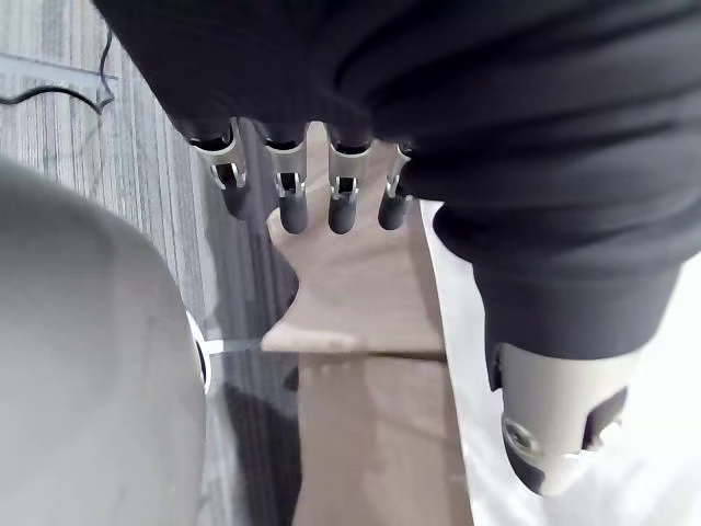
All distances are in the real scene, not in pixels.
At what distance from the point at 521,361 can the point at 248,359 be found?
698 millimetres

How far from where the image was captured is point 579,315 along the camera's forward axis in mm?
66

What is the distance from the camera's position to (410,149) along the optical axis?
0.226 feet

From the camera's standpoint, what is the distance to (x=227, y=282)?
2.296 feet

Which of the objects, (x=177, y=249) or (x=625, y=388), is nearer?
(x=625, y=388)

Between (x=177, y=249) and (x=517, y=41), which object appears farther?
(x=177, y=249)

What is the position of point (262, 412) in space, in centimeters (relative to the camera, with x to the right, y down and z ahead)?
(-20.5, 29.4, 70.1)

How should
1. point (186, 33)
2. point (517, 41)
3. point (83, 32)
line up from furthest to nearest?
point (83, 32)
point (186, 33)
point (517, 41)

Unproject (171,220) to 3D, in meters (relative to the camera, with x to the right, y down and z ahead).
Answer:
(-0.371, -0.104, 0.655)

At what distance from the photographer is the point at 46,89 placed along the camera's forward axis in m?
0.562

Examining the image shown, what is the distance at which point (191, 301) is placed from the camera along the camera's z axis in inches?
25.98

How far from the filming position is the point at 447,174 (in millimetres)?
64

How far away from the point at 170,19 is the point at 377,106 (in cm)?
4.3

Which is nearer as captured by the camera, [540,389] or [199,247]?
[540,389]

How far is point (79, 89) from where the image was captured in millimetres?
589

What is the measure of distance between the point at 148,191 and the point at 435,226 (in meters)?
0.708

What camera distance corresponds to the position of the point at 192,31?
0.212 feet

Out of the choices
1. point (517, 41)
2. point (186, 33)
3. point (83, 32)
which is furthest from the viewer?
point (83, 32)

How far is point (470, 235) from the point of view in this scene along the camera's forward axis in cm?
7.1

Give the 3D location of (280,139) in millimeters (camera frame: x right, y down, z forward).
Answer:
(-32, -55, 137)

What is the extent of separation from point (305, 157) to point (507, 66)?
0.130 meters

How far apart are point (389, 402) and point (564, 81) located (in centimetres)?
38.7

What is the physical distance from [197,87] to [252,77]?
0.058 feet
